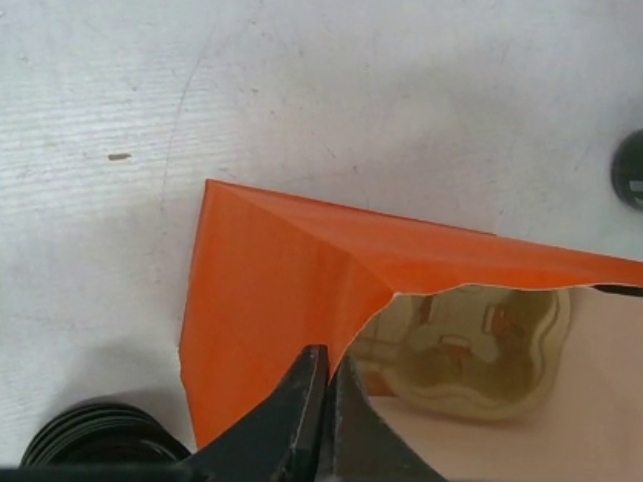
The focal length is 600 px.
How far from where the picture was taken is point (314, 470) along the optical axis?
0.257ft

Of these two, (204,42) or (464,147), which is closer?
(204,42)

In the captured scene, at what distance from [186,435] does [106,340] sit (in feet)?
0.267

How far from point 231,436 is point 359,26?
35.0 cm

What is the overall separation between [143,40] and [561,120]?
11.44 inches

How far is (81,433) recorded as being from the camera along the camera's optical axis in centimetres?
30.2

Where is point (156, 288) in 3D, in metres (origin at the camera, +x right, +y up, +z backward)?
(-0.102, -0.030, -0.379)

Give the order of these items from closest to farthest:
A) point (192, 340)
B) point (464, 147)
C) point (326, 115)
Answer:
point (192, 340)
point (326, 115)
point (464, 147)

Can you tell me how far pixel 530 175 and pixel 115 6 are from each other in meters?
0.294

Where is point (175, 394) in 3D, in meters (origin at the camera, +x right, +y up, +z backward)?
(-0.095, -0.099, -0.387)

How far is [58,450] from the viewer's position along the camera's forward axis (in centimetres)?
29.5

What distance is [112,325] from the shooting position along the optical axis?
373mm

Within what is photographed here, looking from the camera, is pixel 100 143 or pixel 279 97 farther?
pixel 279 97

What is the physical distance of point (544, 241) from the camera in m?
0.448

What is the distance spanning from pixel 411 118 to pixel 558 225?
143 mm

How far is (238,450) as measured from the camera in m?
0.082

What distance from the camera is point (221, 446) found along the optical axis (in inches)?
3.32

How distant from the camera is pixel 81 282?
0.367 meters

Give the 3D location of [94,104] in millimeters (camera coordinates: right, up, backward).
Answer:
(-130, 78, -359)

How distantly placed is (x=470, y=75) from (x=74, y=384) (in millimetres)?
329

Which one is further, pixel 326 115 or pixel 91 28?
pixel 326 115

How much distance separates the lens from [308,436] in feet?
0.292

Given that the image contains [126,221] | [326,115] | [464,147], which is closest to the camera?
[126,221]
